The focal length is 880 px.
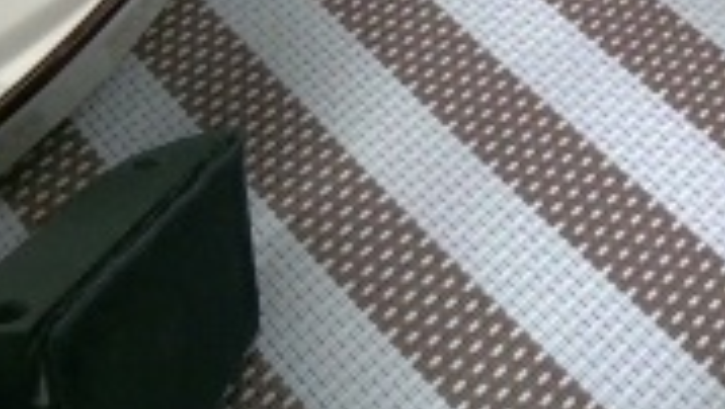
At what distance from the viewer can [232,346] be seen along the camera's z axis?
0.288ft

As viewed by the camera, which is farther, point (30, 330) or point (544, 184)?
point (544, 184)

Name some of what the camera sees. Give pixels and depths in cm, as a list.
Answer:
- striped mat (597, 147): 10.5 cm

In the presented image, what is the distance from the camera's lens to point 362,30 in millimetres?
118

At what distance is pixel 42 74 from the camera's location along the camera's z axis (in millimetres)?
83

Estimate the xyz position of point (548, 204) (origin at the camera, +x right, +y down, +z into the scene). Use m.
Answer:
(0.022, 0.000, 0.104)

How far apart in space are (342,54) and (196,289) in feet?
0.155

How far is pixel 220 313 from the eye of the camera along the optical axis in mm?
84

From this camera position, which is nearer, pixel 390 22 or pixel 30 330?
pixel 30 330

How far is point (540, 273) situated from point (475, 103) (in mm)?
24

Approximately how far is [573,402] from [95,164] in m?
0.065

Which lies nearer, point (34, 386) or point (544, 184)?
point (34, 386)

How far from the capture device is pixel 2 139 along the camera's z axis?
0.087 metres

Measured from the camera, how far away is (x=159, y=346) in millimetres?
73

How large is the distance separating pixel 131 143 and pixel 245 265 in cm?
3.5

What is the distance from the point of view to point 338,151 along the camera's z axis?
111 millimetres

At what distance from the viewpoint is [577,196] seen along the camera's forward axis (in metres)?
0.103

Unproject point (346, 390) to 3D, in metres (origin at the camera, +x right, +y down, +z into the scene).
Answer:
(-0.001, 0.020, 0.100)
